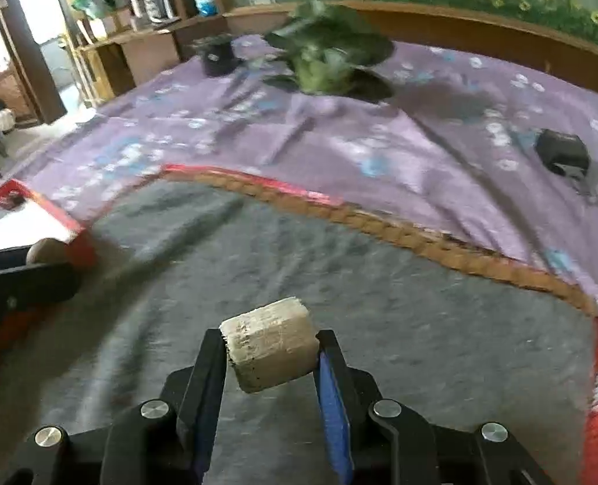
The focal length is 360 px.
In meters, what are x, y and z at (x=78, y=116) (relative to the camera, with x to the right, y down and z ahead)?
(-2.141, -1.274, 2.895)

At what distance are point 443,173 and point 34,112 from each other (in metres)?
4.203

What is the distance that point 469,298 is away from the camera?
0.187 meters

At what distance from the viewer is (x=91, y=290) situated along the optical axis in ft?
0.729

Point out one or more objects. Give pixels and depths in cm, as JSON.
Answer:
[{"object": "ball", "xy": [45, 250], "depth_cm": 13.9}]

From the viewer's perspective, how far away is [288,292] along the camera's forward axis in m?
0.208

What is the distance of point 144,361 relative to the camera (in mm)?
182

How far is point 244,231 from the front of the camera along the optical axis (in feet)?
0.811

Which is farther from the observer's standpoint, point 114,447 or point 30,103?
point 30,103

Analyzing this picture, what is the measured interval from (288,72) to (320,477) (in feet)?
1.666

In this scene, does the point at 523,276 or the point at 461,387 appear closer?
the point at 461,387

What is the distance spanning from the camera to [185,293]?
21.6 cm

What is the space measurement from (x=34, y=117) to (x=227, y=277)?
419.4 cm

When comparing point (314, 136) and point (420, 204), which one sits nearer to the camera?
point (420, 204)

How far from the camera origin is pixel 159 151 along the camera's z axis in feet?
1.205

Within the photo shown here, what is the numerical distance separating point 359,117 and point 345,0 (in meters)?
1.065

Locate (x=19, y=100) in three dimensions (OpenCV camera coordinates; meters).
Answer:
(-3.058, -1.640, 2.864)

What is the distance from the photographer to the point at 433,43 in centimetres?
103.7
